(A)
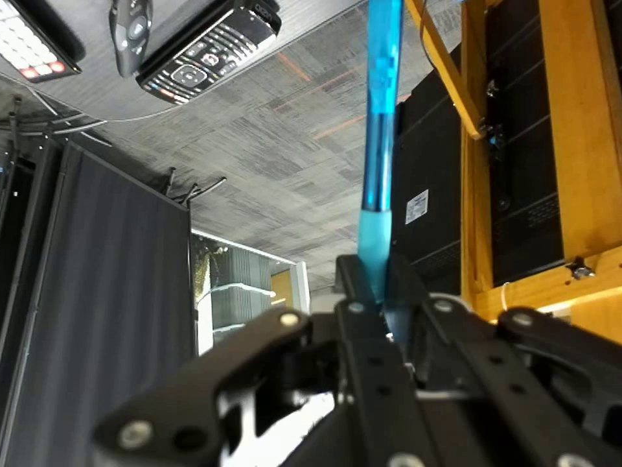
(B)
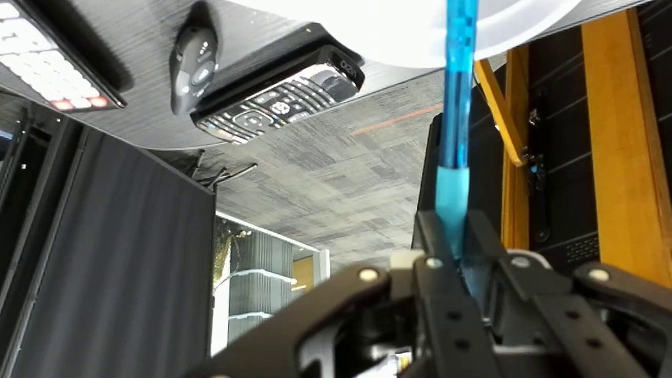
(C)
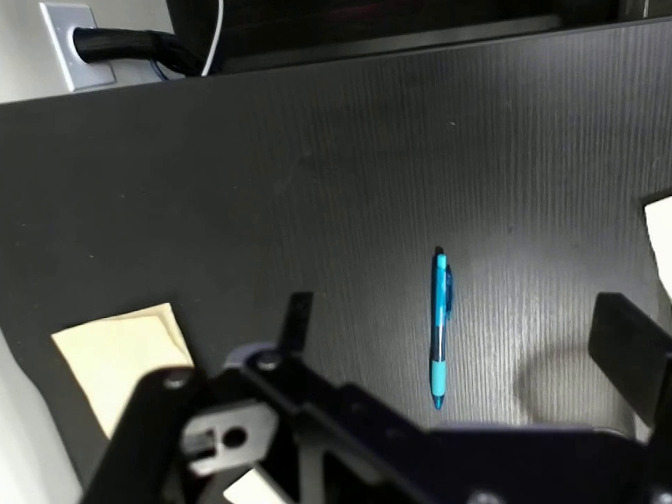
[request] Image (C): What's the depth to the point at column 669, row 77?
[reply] Somewhere near 0.32 m.
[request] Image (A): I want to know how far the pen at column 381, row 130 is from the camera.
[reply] Around 0.15 m.
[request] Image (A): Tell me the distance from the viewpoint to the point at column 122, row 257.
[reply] Close to 2.21 m.
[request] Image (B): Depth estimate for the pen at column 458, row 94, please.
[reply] The pen at column 458, row 94 sits about 0.15 m away.
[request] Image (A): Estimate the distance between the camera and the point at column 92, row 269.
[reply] Somewhere near 2.03 m.
